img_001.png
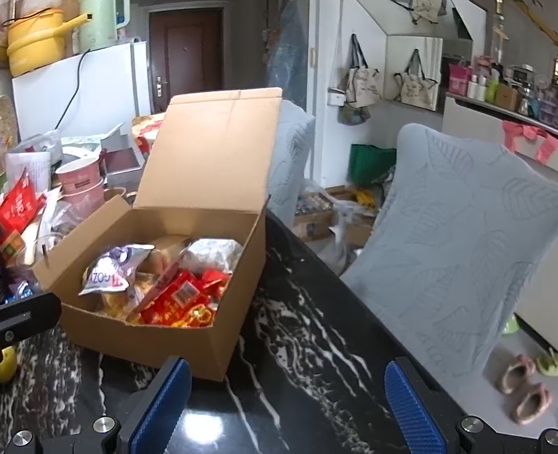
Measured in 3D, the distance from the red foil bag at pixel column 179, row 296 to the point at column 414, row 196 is 55.7 cm.
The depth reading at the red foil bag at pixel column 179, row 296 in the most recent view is 35.2 cm.
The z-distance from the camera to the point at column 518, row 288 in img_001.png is 45.6 cm.
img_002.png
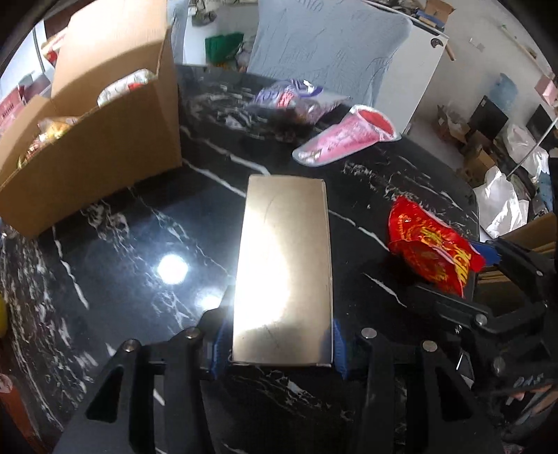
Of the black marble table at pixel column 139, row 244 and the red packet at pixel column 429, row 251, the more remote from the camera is the black marble table.
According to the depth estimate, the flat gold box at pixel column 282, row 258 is 9.8 cm from the camera.
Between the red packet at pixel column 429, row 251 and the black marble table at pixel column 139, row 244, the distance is 19.6 cm.
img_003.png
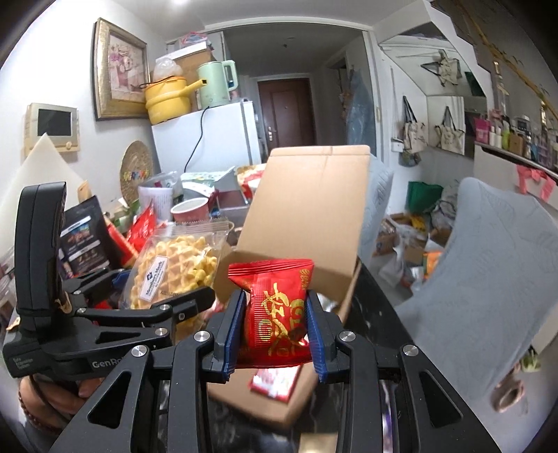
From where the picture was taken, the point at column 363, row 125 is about 167.7 cm away.
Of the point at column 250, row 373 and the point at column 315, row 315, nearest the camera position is the point at column 315, row 315.
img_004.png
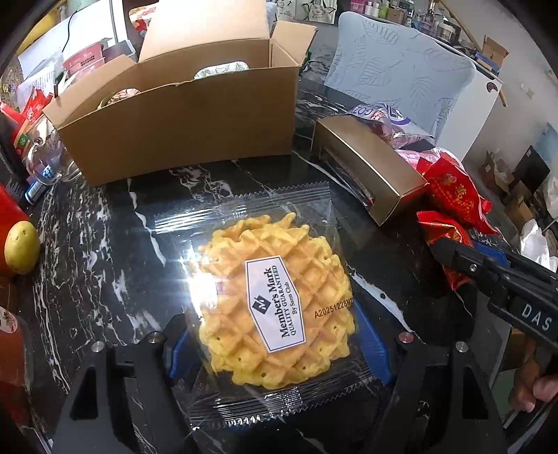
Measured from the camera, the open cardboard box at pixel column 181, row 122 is 13.8 cm away.
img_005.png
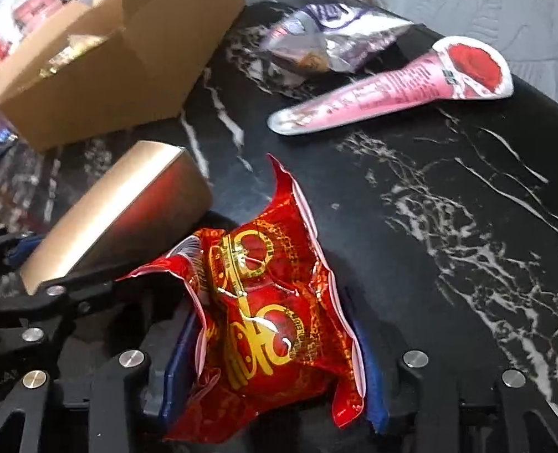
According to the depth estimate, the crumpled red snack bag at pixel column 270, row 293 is 10.5 cm from the camera.
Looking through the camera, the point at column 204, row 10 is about 27.8 cm away.
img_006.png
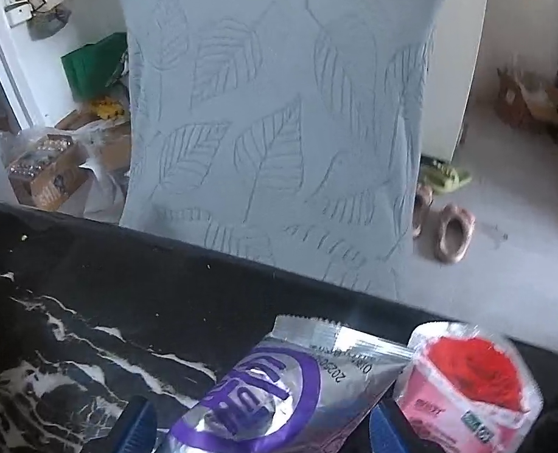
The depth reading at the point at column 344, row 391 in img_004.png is 9.3 cm.
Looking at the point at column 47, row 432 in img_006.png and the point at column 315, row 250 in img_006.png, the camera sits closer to the point at column 47, row 432 in img_006.png.
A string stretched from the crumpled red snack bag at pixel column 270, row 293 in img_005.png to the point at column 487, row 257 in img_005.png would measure 9.1 cm.
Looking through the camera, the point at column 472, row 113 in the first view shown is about 130.2 cm away.
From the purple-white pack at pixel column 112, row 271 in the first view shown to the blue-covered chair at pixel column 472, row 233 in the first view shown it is 63.1 cm.
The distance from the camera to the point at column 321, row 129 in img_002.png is 20.6 cm.
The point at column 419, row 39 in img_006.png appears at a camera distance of 37.3 cm.
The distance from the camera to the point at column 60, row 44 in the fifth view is 34.2 cm.
